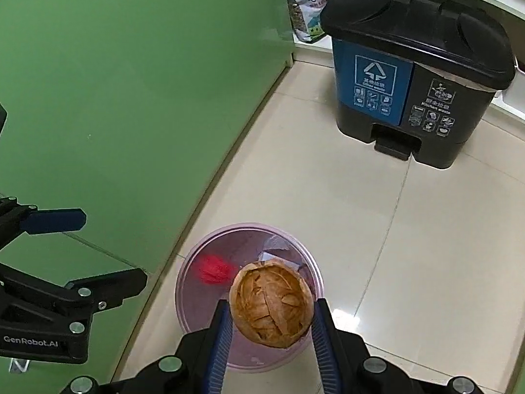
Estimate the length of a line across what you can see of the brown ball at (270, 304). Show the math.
True size: about 3.3 cm
Edge pixels: (247, 338), (294, 271)
Size in pixels = sqrt((294 - 247)^2 + (338 - 271)^2) = 82 px
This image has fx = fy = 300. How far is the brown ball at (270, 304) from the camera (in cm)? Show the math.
Depth = focal length * true size / size in pixels = 300 * 3.3 / 82 = 12.1 cm
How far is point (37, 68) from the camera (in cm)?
24.4
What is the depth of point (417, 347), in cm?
57.8
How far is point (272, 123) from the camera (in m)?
0.849
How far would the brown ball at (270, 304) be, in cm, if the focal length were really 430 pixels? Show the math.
Depth = focal length * true size / size in pixels = 430 * 3.3 / 82 = 17.3 cm
